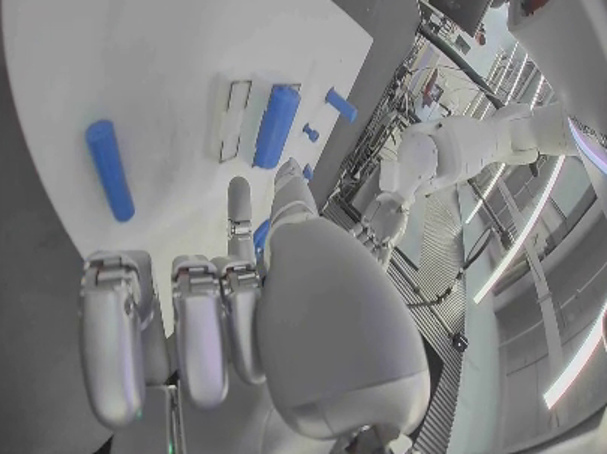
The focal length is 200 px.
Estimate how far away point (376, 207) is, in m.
0.385
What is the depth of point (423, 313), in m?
1.298
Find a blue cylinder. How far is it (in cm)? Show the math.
Location: (278, 120)
Edge pixels: (262, 122), (288, 131)
Span in the image = √((288 - 262)² + (131 - 122)²) = 28 px
Physical span ≈ 2.2 cm
Depth = focal length × physical span / span in the image = 200 × 2.2 / 28 = 15.7 cm
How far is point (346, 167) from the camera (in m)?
0.811
